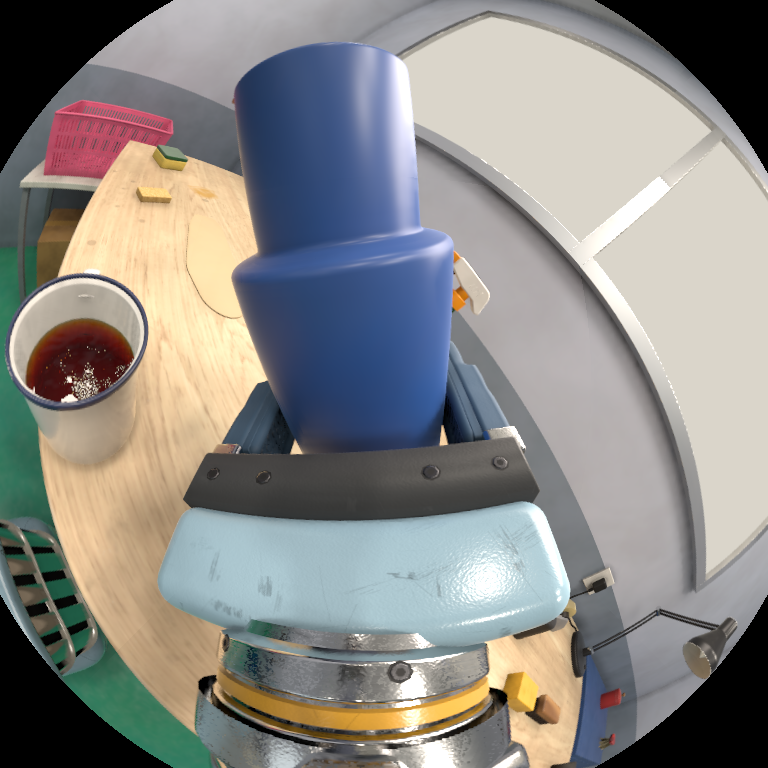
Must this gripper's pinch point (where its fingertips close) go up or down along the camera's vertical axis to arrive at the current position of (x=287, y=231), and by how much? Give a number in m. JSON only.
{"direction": "up", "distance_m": 0.028}

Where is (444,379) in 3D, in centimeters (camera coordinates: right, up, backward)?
(2.3, 0.2, -9.7)

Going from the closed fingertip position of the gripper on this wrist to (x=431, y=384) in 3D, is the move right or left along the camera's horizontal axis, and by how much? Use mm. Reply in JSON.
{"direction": "right", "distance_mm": 25}

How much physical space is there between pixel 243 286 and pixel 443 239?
0.06m

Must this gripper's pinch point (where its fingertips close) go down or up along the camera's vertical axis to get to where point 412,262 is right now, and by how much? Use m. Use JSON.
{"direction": "up", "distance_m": 0.019}

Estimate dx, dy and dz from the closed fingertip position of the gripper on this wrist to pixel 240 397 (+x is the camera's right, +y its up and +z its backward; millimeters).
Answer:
(-121, -22, -63)

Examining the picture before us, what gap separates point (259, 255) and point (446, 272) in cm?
5.5

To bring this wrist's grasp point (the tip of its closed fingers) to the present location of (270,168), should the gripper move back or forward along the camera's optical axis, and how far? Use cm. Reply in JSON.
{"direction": "back", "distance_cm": 10.9}

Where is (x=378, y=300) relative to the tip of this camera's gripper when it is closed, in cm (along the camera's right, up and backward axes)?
(0.8, 0.9, 9.5)

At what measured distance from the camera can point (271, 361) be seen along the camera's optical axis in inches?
2.89

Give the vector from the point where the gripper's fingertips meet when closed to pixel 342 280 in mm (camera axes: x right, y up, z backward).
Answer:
(1, 13, 100)

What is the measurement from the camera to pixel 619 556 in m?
0.39

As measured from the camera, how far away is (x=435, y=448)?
6.6cm

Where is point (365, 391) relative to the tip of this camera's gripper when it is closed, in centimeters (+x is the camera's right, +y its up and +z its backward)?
(0.4, -1.2, 7.9)

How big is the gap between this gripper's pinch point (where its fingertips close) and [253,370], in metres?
0.15

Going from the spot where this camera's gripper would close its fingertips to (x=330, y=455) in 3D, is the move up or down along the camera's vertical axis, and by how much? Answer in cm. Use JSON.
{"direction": "down", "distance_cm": 2.9}

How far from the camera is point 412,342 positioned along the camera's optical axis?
7.0 cm

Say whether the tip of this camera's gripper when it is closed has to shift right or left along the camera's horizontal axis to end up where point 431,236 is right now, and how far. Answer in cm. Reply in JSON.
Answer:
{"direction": "right", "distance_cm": 2.3}

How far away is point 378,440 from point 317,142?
0.09 meters

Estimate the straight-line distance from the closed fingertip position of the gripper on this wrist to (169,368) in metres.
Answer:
0.17
